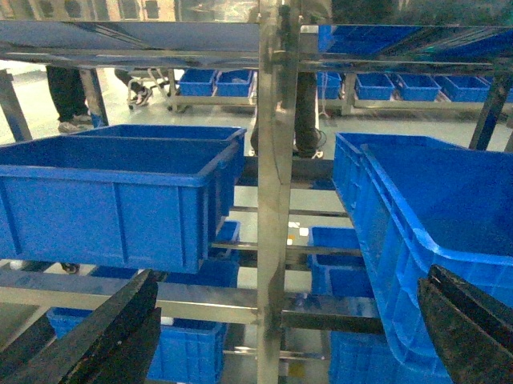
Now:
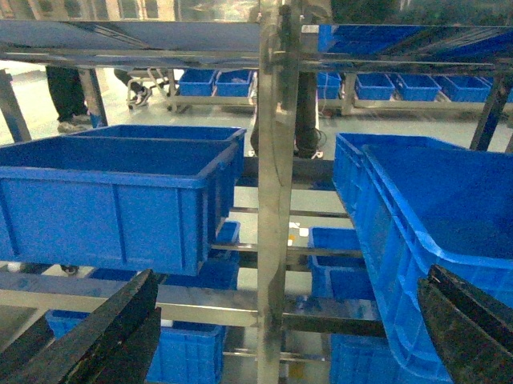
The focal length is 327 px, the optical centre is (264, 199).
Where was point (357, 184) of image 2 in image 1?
[356, 183]
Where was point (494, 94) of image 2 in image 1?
[493, 94]
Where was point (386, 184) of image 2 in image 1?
[385, 183]
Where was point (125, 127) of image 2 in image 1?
[126, 127]
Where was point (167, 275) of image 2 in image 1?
[167, 273]
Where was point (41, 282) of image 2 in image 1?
[43, 280]
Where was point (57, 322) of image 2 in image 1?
[58, 320]
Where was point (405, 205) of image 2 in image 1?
[404, 203]
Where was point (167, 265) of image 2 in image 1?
[168, 262]
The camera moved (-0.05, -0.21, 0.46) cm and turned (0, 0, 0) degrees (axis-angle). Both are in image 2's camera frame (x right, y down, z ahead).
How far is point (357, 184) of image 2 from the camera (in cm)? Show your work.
Match in image 1: (356, 183)
Lens distortion: small
With the camera's turn undone = (356, 183) rotated by (0, 0, 0) degrees = (356, 183)
Shift in x = 356 - 357 = -1 px, too small to triangulate
Depth ≈ 70.3 cm
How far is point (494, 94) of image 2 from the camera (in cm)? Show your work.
Match in image 1: (493, 94)
Lens distortion: small
With the camera's turn undone = (493, 94) rotated by (0, 0, 0) degrees = (493, 94)
Shift in x = 493 - 494 = -1 px, too small to triangulate
Depth ≈ 98.3 cm
